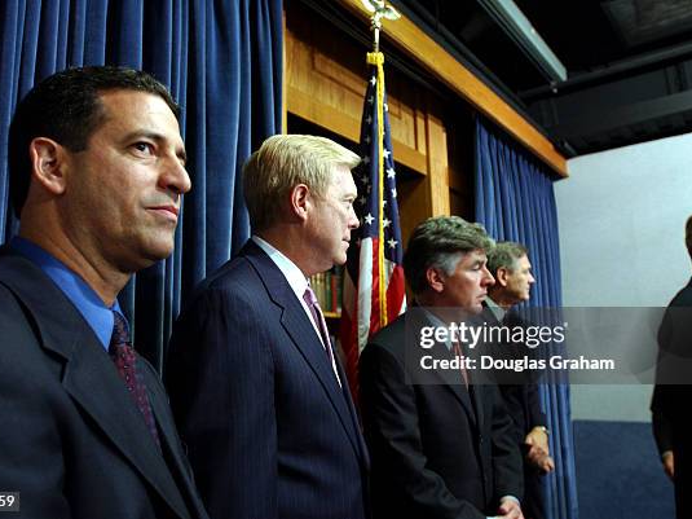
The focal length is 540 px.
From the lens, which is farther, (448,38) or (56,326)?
(448,38)

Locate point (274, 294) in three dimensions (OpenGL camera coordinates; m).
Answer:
(-0.15, -0.07, -1.14)

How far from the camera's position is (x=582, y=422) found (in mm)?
3627

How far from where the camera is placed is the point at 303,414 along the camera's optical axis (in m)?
1.05

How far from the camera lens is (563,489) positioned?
3.70 meters

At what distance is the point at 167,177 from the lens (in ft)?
2.79

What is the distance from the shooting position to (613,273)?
13.4ft

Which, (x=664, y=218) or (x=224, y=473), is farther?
(x=664, y=218)

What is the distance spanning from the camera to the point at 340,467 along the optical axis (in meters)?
1.09

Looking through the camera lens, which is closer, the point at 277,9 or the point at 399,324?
the point at 399,324

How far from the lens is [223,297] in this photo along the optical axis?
41.2 inches

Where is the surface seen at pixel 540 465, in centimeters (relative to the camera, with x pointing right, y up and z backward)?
(81, -86, -228)

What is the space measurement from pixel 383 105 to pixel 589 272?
2.69 m

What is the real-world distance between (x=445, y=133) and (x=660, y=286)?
1.91 meters

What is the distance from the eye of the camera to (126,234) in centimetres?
79

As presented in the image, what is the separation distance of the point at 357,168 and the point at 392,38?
27.6 inches

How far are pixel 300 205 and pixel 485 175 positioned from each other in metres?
2.41

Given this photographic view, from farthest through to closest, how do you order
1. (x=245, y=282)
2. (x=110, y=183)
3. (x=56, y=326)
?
(x=245, y=282) → (x=110, y=183) → (x=56, y=326)

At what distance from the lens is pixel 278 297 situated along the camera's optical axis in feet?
3.76

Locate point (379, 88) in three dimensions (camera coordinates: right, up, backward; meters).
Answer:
(0.14, 0.71, -2.26)

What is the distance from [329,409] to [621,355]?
1.72m

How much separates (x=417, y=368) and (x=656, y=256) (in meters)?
3.13

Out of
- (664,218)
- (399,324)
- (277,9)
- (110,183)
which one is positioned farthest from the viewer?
(664,218)
